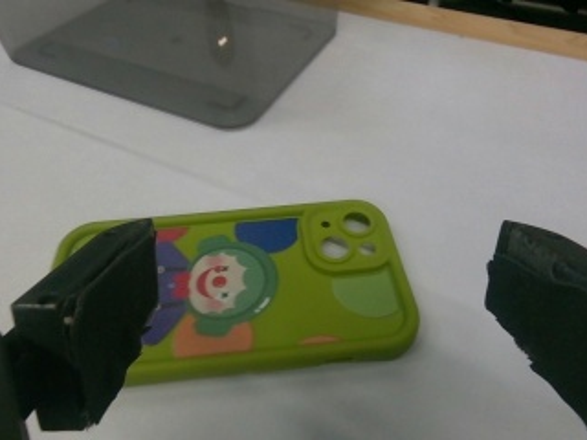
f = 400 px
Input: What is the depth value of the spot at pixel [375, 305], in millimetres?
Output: 162 mm, roughly.
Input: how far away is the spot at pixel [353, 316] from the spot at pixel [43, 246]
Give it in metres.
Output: roughly 0.153 m
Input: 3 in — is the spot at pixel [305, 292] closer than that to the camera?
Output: nope
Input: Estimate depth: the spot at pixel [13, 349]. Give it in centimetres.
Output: Approximately 6.0 cm.
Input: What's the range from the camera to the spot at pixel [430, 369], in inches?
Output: Approximately 6.1 in.
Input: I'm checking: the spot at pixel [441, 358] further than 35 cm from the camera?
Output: nope
